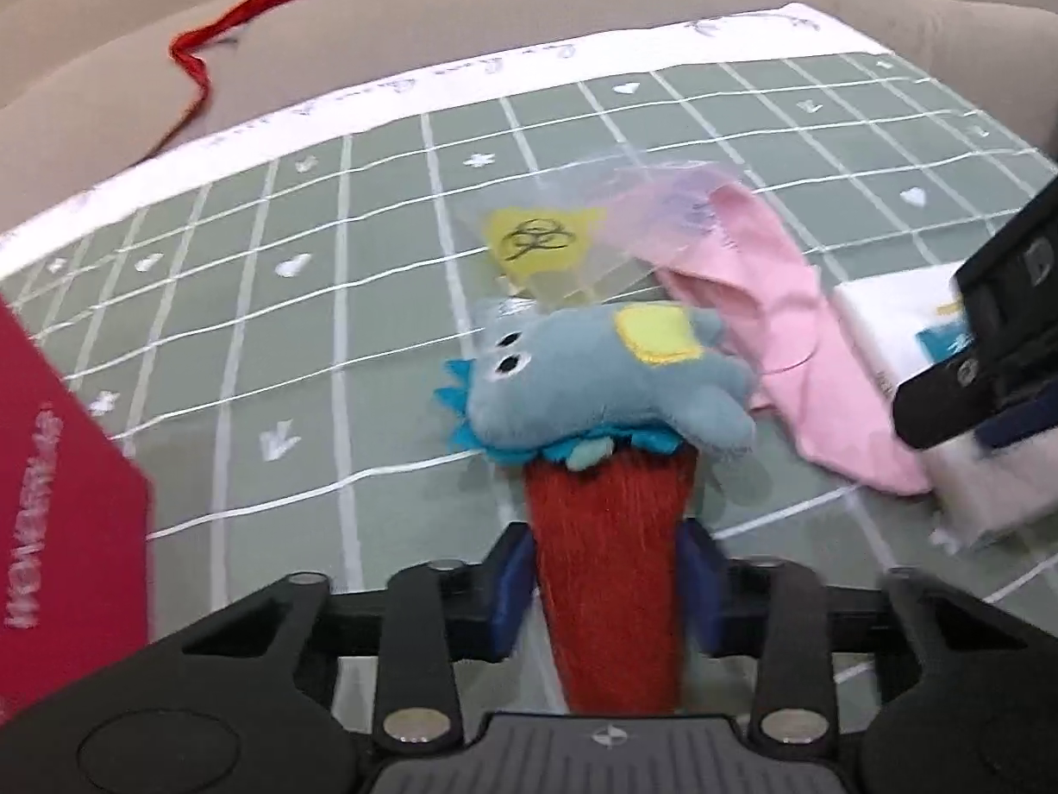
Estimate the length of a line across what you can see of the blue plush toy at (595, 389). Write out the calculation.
True size ≈ 3.9 cm
Edges: (591, 306), (600, 459)
Apparent size = √((600 − 591)² + (459 − 306)²) = 153 px
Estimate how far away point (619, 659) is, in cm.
12.4
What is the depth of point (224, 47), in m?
0.514
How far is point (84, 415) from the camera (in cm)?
14.9
